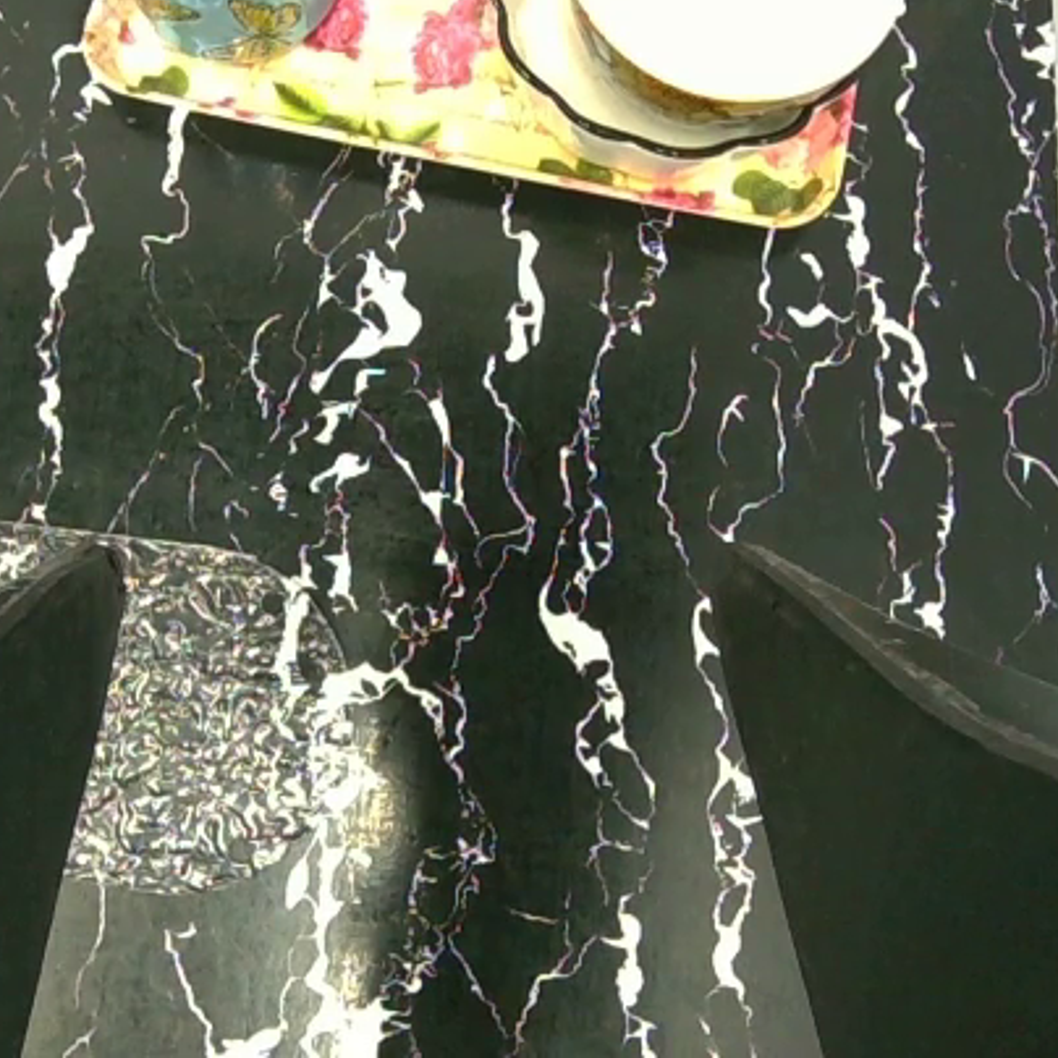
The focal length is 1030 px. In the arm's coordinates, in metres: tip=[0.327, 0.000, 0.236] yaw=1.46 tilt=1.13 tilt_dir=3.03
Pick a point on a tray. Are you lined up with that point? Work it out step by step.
Tray: at (401, 74)
Spot straight below the gripper: (434, 656)
Error right in the image ~ -0.011 m
Error up in the image ~ 0.225 m
Image right, in the arm's axes = (cos(yaw), sin(yaw)) = (cos(1.46), sin(1.46)) = (0.111, 0.994)
Image up, in the arm's axes = (-sin(yaw), cos(yaw)) = (-0.994, 0.111)
Move = error right * image right + error up * image up = -0.011 * (0.111, 0.994) + 0.225 * (-0.994, 0.111) = (-0.225, 0.014) m
Goal = tip + move = (0.327, 0.000) + (-0.225, 0.014) = (0.102, 0.014) m
Distance to move = sqrt((-0.225)**2 + 0.014**2) = 0.225 m
Lined up (within 0.02 m)? 0.225 >= 0.02, so no
